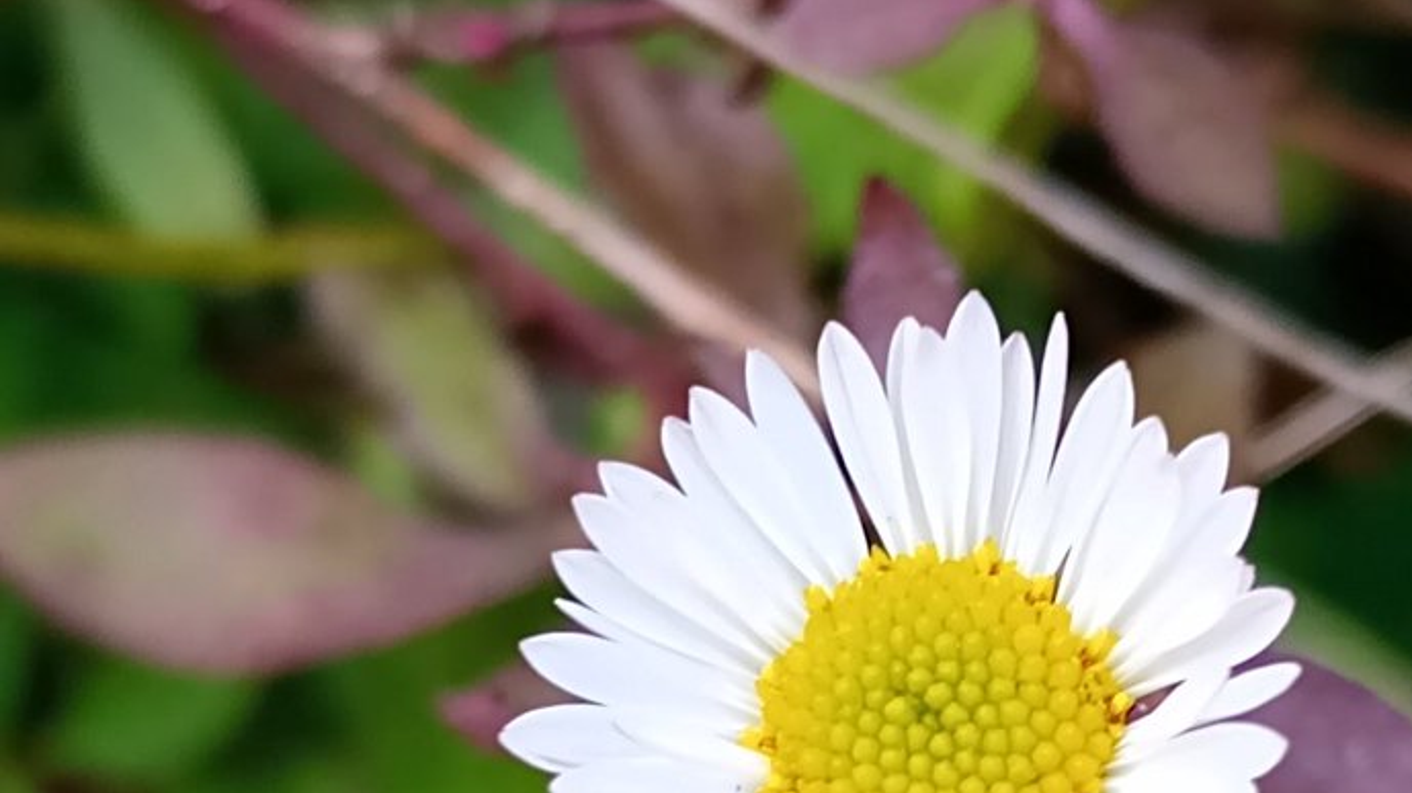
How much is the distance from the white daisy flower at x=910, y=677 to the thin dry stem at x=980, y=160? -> ~2.2 cm.
